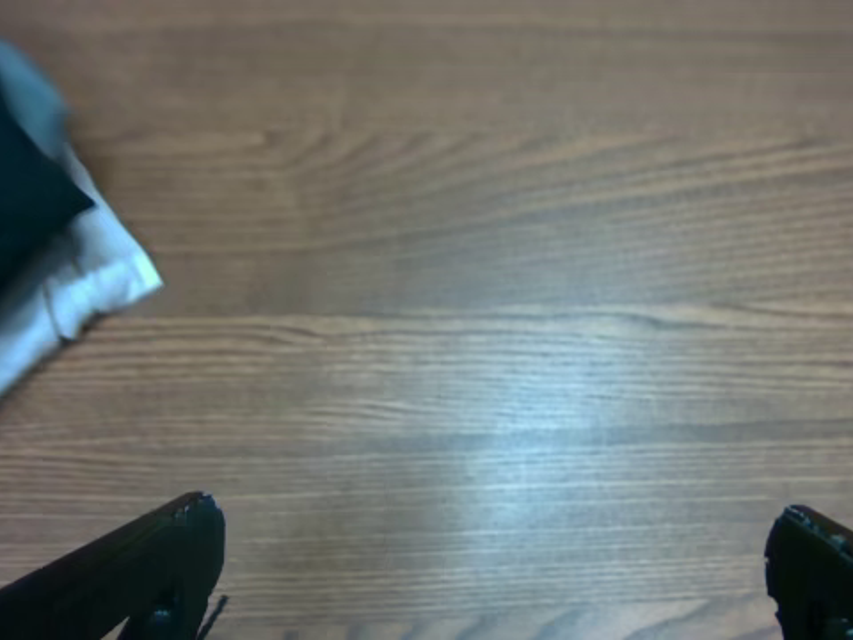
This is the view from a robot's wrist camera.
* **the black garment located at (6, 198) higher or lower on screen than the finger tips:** higher
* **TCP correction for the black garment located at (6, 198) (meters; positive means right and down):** (-0.199, -0.015)
